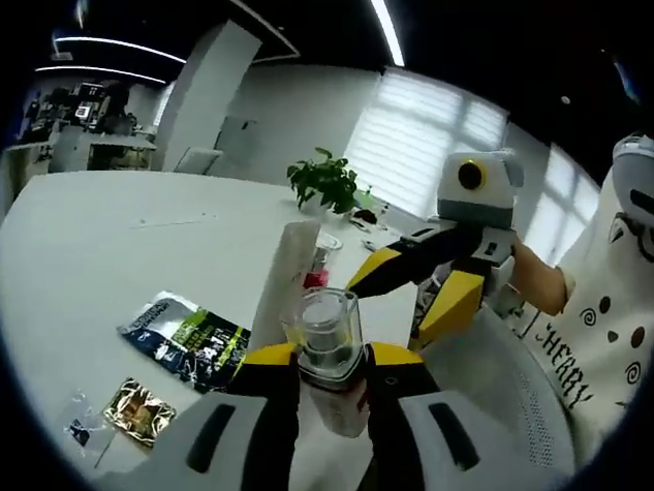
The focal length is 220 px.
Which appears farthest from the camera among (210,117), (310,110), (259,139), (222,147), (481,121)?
(222,147)

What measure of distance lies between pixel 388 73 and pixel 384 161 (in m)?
1.32

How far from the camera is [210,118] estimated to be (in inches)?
86.38

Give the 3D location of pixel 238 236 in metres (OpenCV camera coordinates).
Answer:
(-0.227, -0.024, 0.526)

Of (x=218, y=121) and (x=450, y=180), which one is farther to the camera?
(x=218, y=121)

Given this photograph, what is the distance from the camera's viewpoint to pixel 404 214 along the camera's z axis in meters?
2.35

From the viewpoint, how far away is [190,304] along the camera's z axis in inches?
10.07

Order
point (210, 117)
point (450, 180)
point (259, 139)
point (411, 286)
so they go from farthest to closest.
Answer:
point (259, 139) → point (210, 117) → point (411, 286) → point (450, 180)

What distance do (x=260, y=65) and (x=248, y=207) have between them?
3.79 metres

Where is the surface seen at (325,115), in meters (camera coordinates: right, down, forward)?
(-0.021, -1.720, 2.528)

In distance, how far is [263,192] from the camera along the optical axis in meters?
1.15

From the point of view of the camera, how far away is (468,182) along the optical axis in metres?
0.15

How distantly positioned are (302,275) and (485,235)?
6.09 inches

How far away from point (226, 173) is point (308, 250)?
362.2 centimetres

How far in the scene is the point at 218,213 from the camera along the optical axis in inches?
24.17

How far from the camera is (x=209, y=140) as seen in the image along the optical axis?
2.39 m

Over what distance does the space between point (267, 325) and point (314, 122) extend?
2.97 metres

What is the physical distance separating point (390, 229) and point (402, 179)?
3.067 feet

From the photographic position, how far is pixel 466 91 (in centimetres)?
181.0

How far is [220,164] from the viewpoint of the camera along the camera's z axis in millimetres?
3214

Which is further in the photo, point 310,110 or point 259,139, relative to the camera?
point 259,139

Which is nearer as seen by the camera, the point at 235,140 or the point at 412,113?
the point at 412,113

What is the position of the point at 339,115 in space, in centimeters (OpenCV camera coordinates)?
(15.3, -168.3, 247.0)
